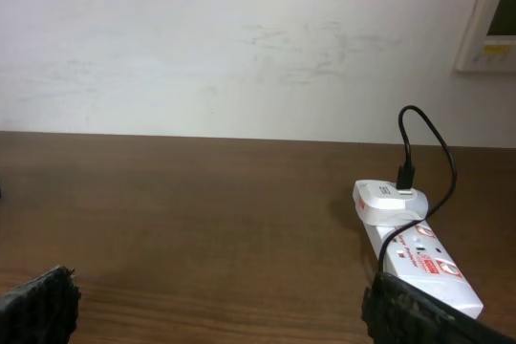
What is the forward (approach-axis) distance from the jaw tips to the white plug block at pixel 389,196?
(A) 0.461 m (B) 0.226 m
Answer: B
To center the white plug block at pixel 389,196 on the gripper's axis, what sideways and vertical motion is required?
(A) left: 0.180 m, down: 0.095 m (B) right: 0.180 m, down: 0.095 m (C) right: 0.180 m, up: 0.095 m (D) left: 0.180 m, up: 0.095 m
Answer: B
